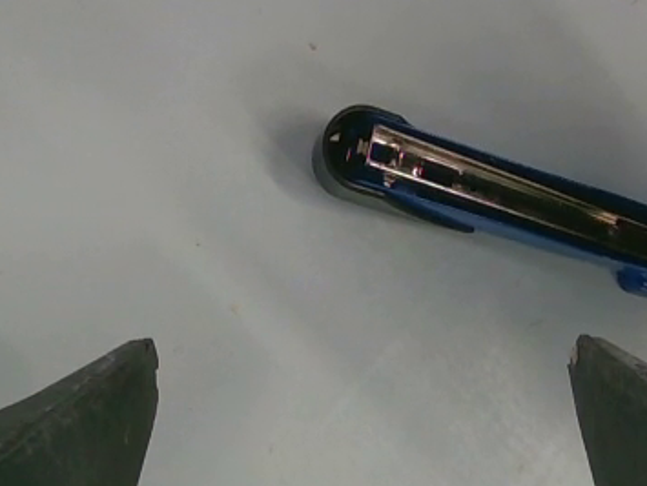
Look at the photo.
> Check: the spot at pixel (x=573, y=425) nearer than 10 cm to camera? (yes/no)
no
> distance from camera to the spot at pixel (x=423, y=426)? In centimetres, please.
24.8 cm
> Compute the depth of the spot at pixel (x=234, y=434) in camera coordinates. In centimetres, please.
22.7 cm
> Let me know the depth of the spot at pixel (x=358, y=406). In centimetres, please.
24.0 cm
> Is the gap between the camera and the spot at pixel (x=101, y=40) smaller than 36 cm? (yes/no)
yes
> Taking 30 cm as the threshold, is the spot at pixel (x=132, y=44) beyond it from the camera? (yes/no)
no
